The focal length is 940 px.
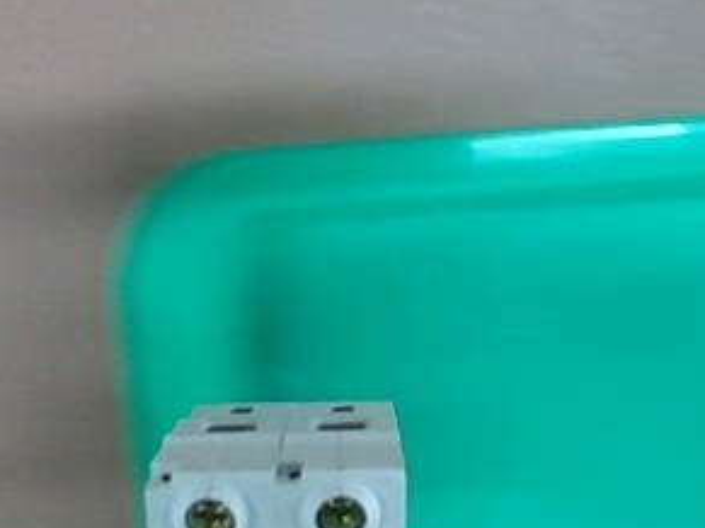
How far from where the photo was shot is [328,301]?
0.878ft

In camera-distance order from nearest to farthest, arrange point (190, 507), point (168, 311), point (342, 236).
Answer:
1. point (190, 507)
2. point (168, 311)
3. point (342, 236)

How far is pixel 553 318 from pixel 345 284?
60mm

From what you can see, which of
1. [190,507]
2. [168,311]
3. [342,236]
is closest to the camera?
[190,507]

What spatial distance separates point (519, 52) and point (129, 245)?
116 millimetres

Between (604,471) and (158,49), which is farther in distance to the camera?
(604,471)

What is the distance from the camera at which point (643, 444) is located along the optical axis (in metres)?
0.28

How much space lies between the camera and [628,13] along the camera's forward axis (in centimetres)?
25.2

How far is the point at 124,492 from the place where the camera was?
27.9 cm

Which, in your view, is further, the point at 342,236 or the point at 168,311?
the point at 342,236

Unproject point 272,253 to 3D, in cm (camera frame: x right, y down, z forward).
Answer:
(-2.2, -0.3, 26.4)

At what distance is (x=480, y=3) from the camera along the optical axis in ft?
0.82

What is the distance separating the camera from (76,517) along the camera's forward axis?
0.28 meters

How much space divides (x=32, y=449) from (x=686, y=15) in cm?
22.3

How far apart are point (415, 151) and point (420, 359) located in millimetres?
65

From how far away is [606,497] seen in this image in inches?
10.94

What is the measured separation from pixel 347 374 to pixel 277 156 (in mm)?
70

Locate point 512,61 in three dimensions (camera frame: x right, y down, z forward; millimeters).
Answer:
(43, -55, 254)

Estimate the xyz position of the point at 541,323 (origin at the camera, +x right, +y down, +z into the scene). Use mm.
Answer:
(54, 17, 268)

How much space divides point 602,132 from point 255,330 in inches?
4.32

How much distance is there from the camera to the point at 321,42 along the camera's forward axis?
0.25 meters

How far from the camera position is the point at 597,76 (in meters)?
0.26

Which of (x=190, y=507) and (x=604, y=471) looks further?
(x=604, y=471)
